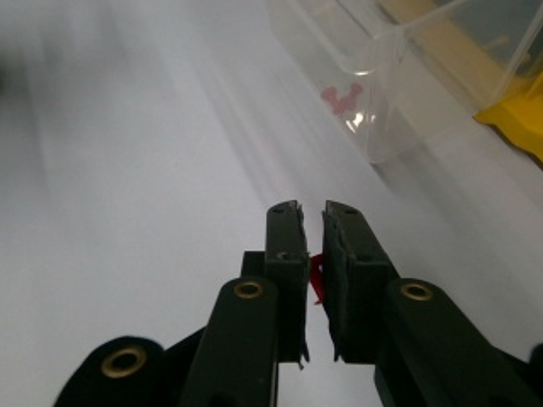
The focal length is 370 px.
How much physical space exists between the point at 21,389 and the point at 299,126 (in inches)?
7.87

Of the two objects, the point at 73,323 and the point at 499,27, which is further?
the point at 73,323

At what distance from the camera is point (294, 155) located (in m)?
0.214

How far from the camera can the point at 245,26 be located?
26.7cm

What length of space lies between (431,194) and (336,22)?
0.449 feet

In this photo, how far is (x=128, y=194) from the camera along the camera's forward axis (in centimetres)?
21.9

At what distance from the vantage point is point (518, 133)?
181mm

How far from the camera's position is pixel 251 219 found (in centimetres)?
20.1

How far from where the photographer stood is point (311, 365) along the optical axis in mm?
165

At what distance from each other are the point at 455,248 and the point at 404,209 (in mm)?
30

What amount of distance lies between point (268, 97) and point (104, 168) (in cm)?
11.2

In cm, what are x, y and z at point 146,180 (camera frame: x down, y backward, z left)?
(-1.4, -22.1, 7.5)

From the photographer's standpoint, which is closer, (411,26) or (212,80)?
(411,26)

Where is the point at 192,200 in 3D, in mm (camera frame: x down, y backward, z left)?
(-1, -211, 45)

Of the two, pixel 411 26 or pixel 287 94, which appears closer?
pixel 411 26

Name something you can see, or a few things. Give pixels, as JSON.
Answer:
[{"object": "drawer", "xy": [357, 77]}]

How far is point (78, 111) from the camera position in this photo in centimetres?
25.4

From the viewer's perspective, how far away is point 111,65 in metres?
0.270
